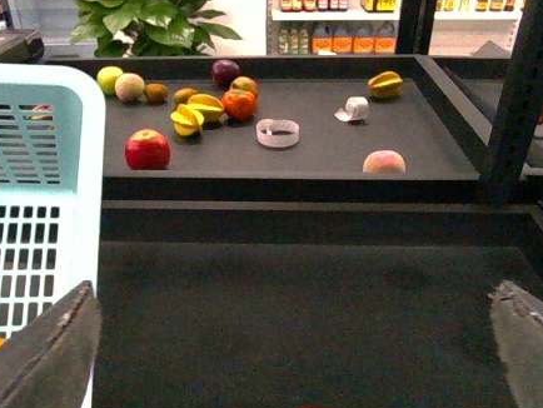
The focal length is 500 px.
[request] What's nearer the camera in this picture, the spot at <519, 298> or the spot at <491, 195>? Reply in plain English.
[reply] The nearer to the camera, of the spot at <519, 298> and the spot at <491, 195>, is the spot at <519, 298>.
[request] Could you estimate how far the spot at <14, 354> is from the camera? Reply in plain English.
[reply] Along the camera's viewing axis, the spot at <14, 354> is 75 mm out.
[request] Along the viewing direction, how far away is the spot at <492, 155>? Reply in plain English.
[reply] From where the picture was taken, the spot at <492, 155> is about 821 mm away.
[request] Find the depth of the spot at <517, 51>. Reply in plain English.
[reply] The camera sees the spot at <517, 51> at a depth of 731 mm.
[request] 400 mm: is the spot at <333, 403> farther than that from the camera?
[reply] Yes
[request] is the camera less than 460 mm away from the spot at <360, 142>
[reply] No
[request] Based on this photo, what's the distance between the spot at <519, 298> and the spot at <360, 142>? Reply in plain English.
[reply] The distance separating the spot at <519, 298> and the spot at <360, 142> is roughly 1057 mm.
